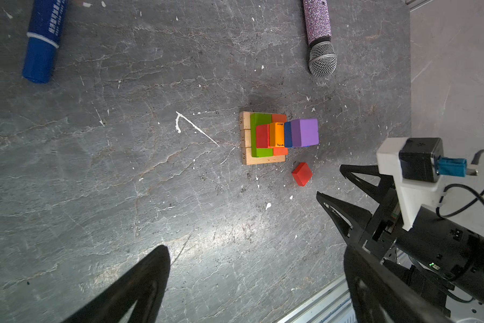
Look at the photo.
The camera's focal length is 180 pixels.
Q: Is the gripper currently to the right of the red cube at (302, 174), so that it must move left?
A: no
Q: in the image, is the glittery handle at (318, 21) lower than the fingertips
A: No.
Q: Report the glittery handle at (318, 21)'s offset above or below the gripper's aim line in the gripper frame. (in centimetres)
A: The gripper should go 13.7 centimetres up.
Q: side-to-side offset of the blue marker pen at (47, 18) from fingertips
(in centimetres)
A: From here, 18.3 centimetres left.
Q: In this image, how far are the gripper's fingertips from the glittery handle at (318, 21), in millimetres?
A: 363 millimetres, roughly.
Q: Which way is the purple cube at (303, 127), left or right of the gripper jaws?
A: That's right.
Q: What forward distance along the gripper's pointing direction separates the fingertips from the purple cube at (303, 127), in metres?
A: 0.137 metres along the approach axis.
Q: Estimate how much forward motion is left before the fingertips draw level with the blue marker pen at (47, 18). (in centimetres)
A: Roughly 13.2 centimetres.
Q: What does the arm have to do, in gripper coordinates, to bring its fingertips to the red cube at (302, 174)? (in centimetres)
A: Shift 8.4 centimetres right, 9.3 centimetres down and 21.6 centimetres forward.
